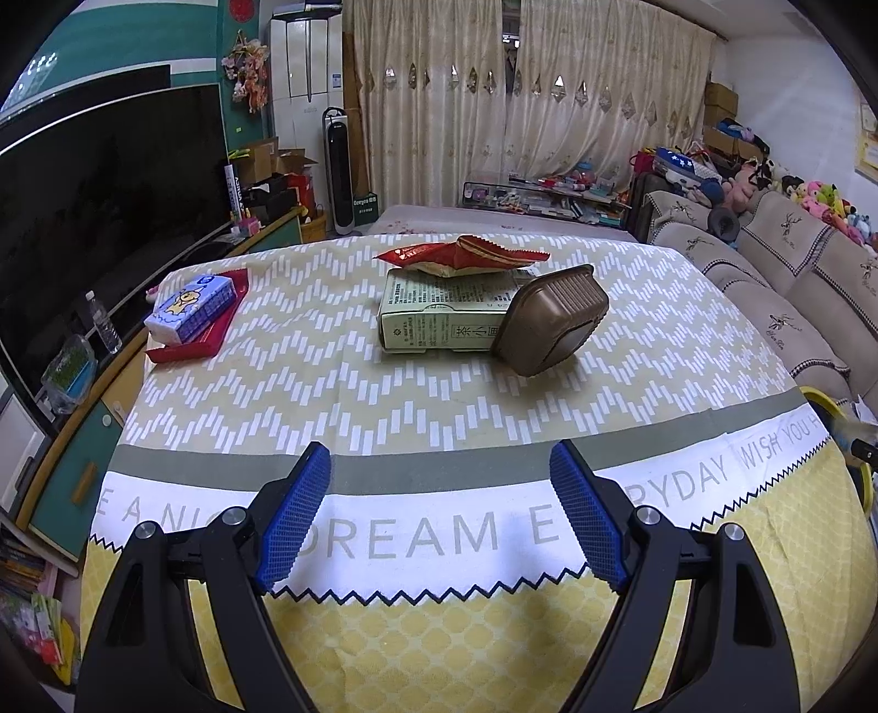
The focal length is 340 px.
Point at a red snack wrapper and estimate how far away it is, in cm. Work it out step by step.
Pixel: (461, 255)
Opposite edges: (461, 236), (465, 275)
Size in the image = √((465 − 461)² + (275 − 236)²) = 39 px
True size ≈ 2.5 cm
Distance = focal length × true size ÷ size in the image = 340 × 2.5 ÷ 39 = 21.8 cm
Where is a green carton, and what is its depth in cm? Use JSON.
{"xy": [433, 321], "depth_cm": 19.7}
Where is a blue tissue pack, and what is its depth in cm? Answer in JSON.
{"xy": [189, 307], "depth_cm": 21.0}
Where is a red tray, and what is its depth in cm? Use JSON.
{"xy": [211, 332], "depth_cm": 22.8}
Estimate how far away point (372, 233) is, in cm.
182.1
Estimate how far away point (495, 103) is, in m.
1.990
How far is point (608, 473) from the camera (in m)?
0.151
